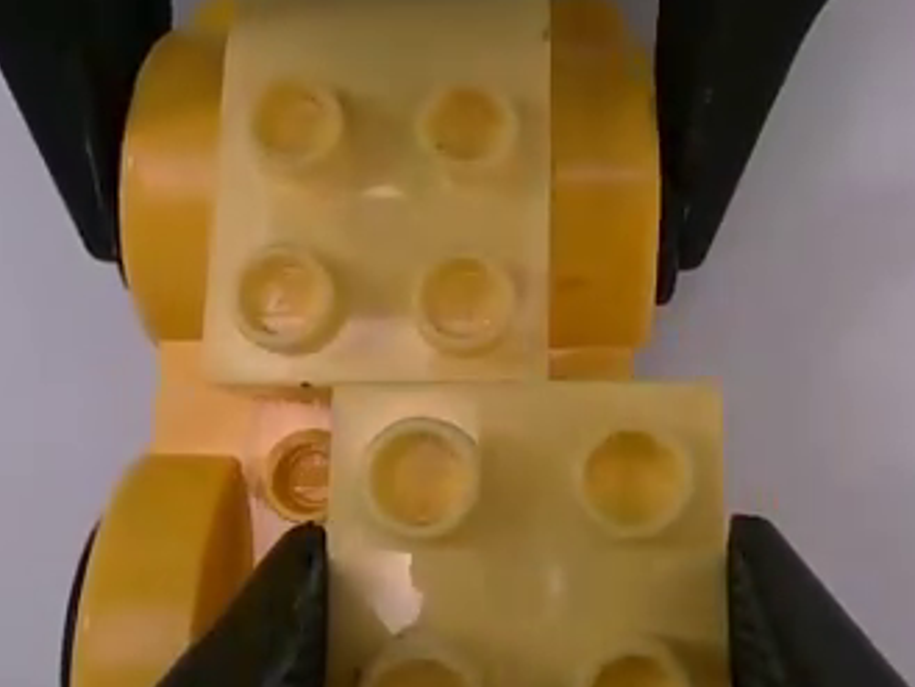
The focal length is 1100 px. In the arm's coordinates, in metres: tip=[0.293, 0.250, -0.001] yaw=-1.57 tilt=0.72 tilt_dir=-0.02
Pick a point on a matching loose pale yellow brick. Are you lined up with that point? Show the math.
Matching loose pale yellow brick: at (524, 621)
Where the gripper would land, going straight down: (534, 587)
Offset right in the picture ≈ -0.001 m
Offset up in the picture ≈ -0.001 m
Picture right, in the arm's axes = (cos(yaw), sin(yaw)) = (cos(-1.57), sin(-1.57)) = (0.001, -1.000)
Picture up, in the arm's axes = (-sin(yaw), cos(yaw)) = (1.000, 0.001)
Move = offset right × picture right + offset up × picture up = -0.001 × (0.001, -1.000) + (-0.001) × (1.000, 0.001) = (-0.001, 0.001) m
Goal = tip + move = (0.293, 0.250) + (-0.001, 0.001) = (0.292, 0.251) m
Length of the move = √((-0.001)² + 0.001²) = 0.001 m
Lined up (within 0.02 m)? 0.001 < 0.02, so yes
